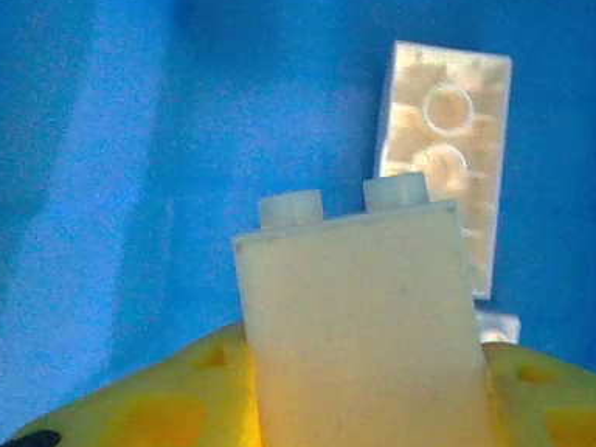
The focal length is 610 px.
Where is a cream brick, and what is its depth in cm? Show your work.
Pixel: (365, 370)
Opposite edges: (253, 359), (473, 324)
Apparent span = sqrt((473 - 253)**2 + (359 - 324)**2) = 223 px
Physical span ~ 3.0 cm
Depth = focal length * physical span / apparent span = 610 * 3.0 / 223 = 8.2 cm
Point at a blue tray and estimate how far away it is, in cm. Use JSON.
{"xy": [64, 90], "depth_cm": 10.1}
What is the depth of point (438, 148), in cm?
16.5
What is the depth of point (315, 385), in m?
0.08
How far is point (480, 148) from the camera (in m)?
0.17
